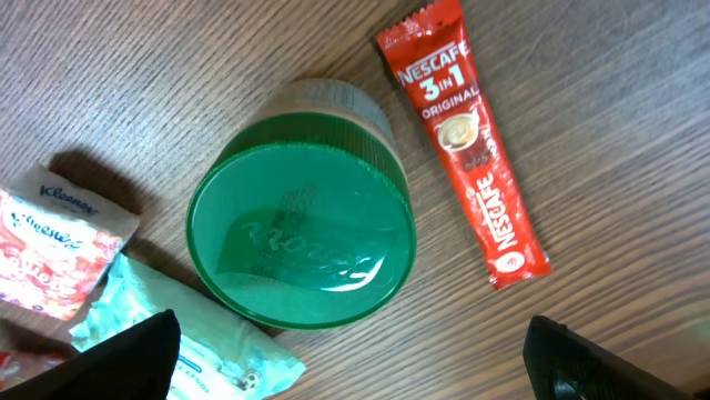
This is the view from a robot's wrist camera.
Measured in 3D, the distance from the surface at [486, 97] to the green-lidded jar seen at [301, 206] is 11.4cm.
Seen from the camera, of the green-lidded jar seen at [301, 206] and the surface at [310, 58] the further one is the surface at [310, 58].
The surface at [486, 97] sits 16.6cm from the camera.
The range from the camera to the surface at [607, 316] is 23.3cm.
The distance from the camera to the surface at [256, 163] is 9.1cm.
Straight-line distance, the surface at [607, 316] to the surface at [222, 86]: 26.9cm.
The segment joining the surface at [310, 58] and the surface at [256, 163] has a length of 8.6cm.
As for the surface at [541, 331] and the surface at [272, 83], the farther away is the surface at [272, 83].
